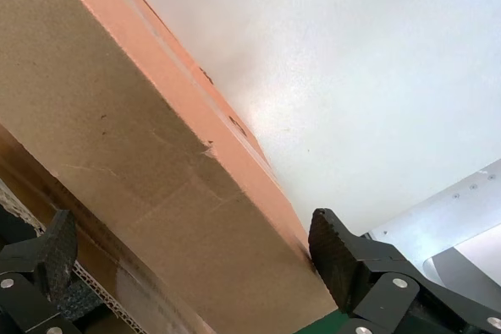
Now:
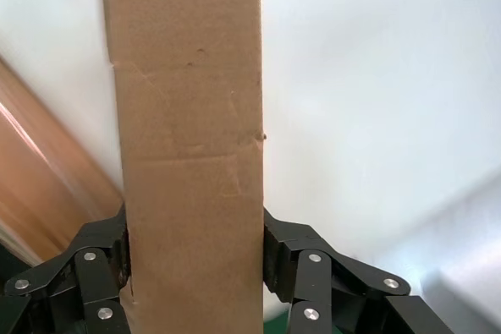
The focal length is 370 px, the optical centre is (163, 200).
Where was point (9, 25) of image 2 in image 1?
out of view
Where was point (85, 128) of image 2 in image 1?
hidden
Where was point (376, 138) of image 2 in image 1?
[415, 79]
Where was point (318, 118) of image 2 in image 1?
[351, 54]
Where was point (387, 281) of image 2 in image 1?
on the gripper
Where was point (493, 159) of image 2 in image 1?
out of view
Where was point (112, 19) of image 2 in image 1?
moved
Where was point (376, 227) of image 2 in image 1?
[402, 181]
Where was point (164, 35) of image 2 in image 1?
moved
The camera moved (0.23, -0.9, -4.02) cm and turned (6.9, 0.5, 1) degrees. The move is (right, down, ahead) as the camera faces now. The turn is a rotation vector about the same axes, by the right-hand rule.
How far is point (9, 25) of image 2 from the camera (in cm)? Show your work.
Match in image 1: out of view, so can't triangulate
Depth by eye ≈ 35.2 cm
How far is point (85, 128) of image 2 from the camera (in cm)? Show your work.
Match in image 1: hidden, so can't triangulate
Depth by eye ≈ 39.6 cm
